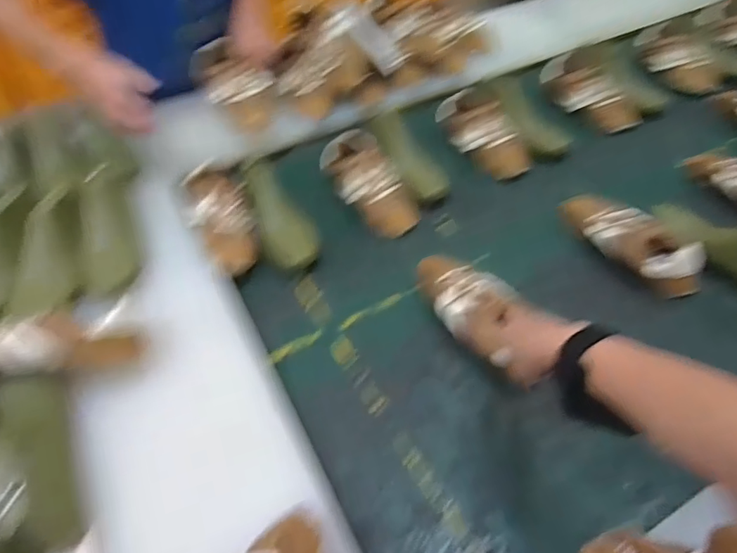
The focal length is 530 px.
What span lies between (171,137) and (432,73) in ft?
1.775

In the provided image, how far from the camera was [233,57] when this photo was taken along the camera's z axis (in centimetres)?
102.0

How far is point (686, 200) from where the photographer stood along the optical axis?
1.004m

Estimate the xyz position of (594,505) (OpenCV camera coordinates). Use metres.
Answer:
(0.252, 0.253, 0.582)

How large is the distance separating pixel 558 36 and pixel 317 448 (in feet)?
3.999

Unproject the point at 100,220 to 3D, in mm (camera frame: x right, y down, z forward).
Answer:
(-407, -86, 831)

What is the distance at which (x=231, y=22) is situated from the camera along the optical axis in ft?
3.432

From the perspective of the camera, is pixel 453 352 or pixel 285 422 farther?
pixel 453 352

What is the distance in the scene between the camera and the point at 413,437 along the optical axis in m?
0.650

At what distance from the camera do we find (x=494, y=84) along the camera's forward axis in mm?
1022

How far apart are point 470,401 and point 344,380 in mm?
165

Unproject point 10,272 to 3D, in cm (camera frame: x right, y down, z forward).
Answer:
(-50.0, -0.6, 77.5)

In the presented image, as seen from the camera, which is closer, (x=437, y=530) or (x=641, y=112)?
(x=437, y=530)

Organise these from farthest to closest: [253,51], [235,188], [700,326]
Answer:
[253,51], [235,188], [700,326]

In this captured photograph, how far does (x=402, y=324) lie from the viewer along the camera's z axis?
0.746 meters

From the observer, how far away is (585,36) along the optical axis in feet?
4.161

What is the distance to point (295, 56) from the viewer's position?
1.067 m

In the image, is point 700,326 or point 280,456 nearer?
point 280,456

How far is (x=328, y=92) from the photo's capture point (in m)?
1.075

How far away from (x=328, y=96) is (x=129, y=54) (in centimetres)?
36.5

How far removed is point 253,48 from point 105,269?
19.84 inches

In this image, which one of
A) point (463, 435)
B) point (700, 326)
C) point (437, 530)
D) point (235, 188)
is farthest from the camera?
point (235, 188)

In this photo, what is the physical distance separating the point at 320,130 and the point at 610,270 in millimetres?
617
